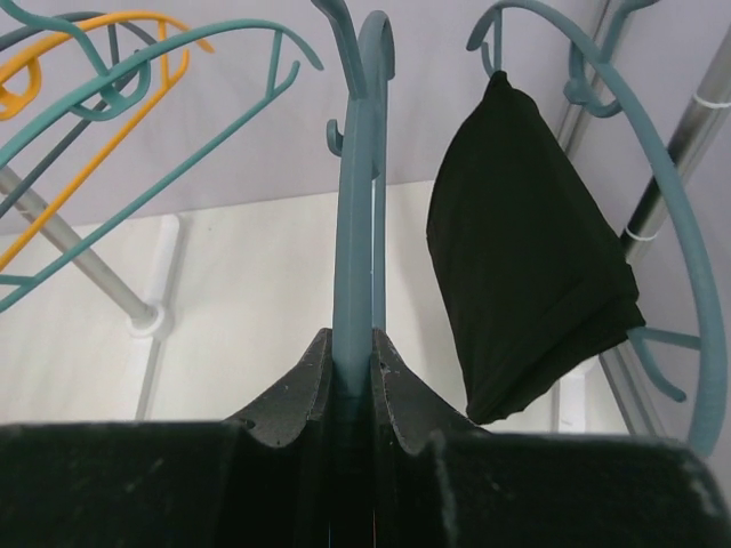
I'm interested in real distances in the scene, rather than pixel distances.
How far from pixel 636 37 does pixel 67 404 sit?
32.30 inches

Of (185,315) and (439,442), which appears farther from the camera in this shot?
(185,315)

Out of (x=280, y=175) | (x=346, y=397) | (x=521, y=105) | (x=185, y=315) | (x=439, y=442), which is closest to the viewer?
(x=439, y=442)

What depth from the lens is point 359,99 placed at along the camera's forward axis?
0.16 metres

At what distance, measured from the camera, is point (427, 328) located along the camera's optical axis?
23.55 inches

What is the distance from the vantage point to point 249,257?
0.68 meters

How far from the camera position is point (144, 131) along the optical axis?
1.995 feet

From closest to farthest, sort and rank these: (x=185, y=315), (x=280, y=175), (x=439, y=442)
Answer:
(x=439, y=442), (x=185, y=315), (x=280, y=175)

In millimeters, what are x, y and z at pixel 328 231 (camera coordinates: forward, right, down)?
(702, -58, -73)

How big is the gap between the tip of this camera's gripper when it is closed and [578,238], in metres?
0.20

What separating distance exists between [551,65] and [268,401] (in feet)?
2.10

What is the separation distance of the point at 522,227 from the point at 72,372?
0.60 m

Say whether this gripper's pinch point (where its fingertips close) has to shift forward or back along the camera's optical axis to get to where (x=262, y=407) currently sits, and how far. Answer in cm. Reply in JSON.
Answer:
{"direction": "back", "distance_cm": 6.5}

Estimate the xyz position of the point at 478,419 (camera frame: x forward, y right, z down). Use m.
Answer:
(0.412, 0.104, 0.131)

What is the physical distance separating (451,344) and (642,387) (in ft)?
0.77

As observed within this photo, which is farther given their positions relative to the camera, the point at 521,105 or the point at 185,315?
the point at 185,315

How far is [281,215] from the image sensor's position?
0.72m

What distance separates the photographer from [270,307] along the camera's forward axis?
632mm

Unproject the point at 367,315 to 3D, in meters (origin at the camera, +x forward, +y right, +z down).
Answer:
(0.120, 0.000, 0.010)

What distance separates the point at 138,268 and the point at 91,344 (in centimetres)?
12.9

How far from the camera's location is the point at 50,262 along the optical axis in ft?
2.31

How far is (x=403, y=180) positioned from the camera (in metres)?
0.74

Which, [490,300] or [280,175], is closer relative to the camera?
[490,300]

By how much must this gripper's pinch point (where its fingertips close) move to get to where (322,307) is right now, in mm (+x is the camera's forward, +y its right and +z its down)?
(477, -56, 22)

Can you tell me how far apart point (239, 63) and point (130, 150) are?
21.5 centimetres

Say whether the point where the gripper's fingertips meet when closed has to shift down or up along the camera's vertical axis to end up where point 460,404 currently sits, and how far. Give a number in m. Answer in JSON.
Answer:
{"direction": "down", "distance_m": 0.133}

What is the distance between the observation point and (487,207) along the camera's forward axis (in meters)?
0.37
